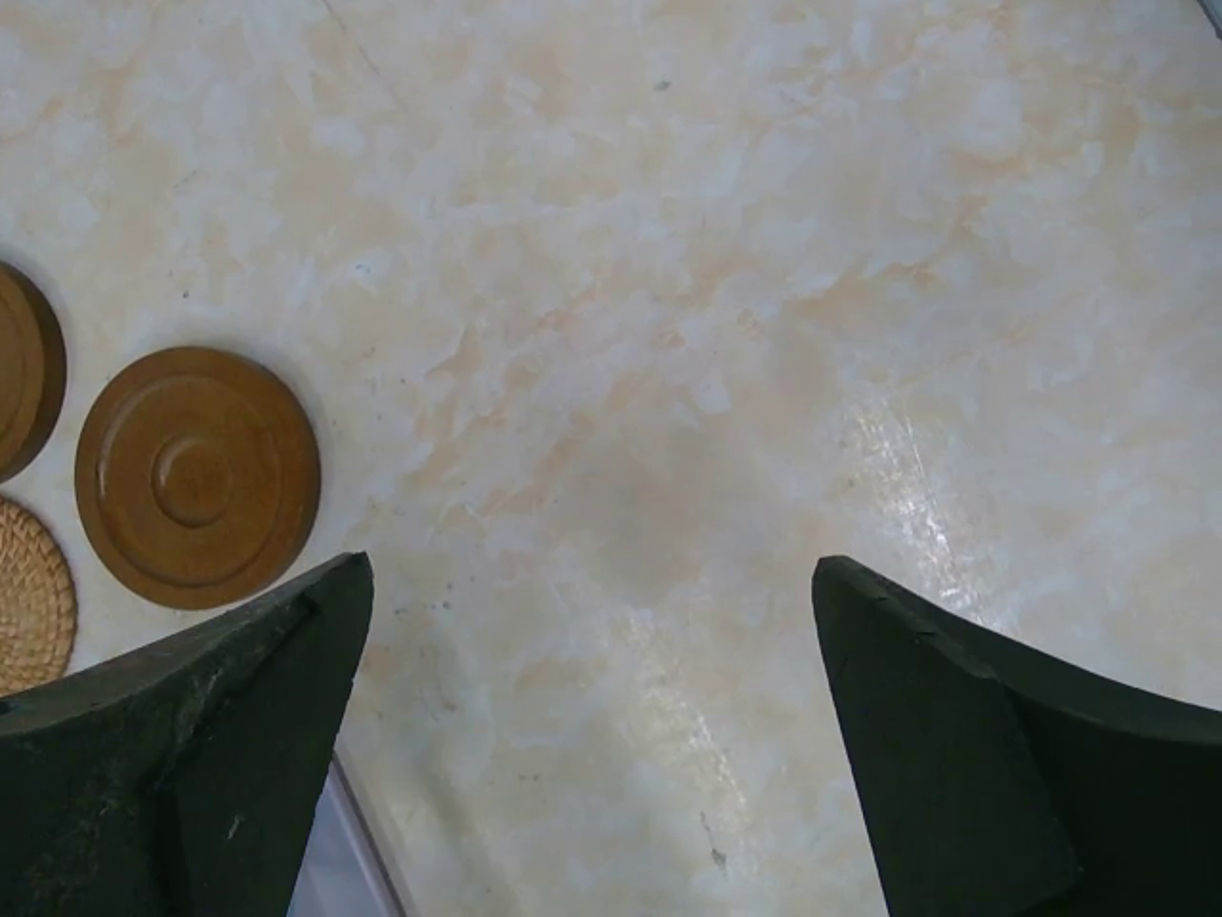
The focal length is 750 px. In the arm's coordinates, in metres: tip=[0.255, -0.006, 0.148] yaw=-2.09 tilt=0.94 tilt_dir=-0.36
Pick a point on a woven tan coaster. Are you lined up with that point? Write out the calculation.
Woven tan coaster: pixel (35, 581)
Going straight down, the gripper lands at: (670, 537)
Offset right in the image ≈ -0.281 m
Offset up in the image ≈ -0.025 m
Image right, in the arm's axes = (cos(yaw), sin(yaw)) = (cos(-2.09), sin(-2.09)) = (-0.496, -0.868)
Image up, in the arm's axes = (-sin(yaw), cos(yaw)) = (0.868, -0.496)
Move = offset right × image right + offset up × image up = -0.281 × (-0.496, -0.868) + (-0.025) × (0.868, -0.496) = (0.118, 0.256) m
New position = tip + move = (0.255, -0.006) + (0.118, 0.256) = (0.373, 0.250) m
Distance to move = √(0.118² + 0.256²) = 0.282 m
Lined up (within 0.02 m)? 0.282 ≥ 0.02, so no
